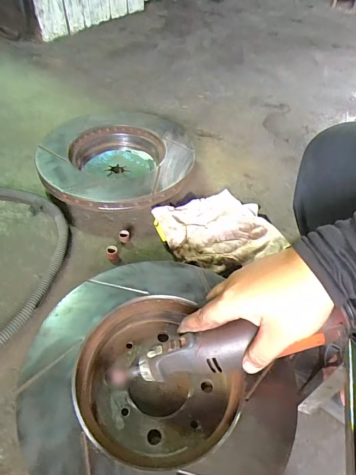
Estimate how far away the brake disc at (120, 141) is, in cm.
57.4
